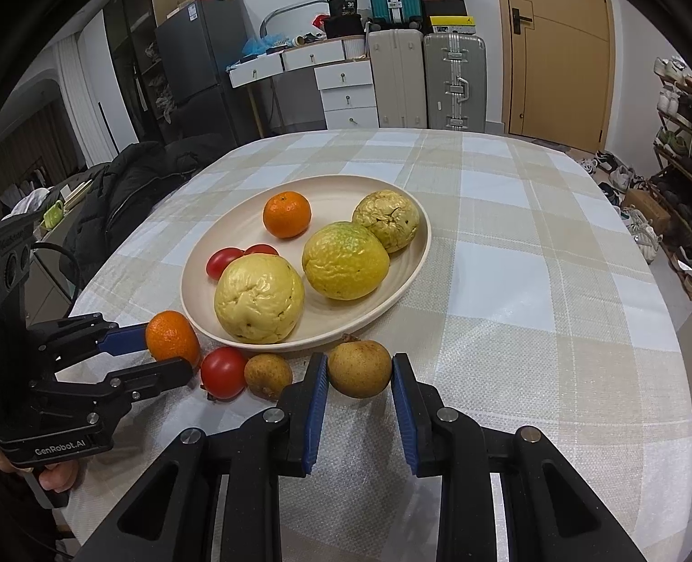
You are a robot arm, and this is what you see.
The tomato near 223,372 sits 141 millimeters from the camera.
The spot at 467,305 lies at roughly 173 millimeters from the camera.
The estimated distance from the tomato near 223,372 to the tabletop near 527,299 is 203 millimeters.
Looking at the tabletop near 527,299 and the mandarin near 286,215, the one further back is the mandarin.
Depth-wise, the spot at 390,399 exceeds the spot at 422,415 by 64 millimeters.
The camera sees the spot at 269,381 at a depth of 137 millimeters.
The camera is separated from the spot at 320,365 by 107 millimeters.
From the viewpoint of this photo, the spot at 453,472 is 51 millimeters away.
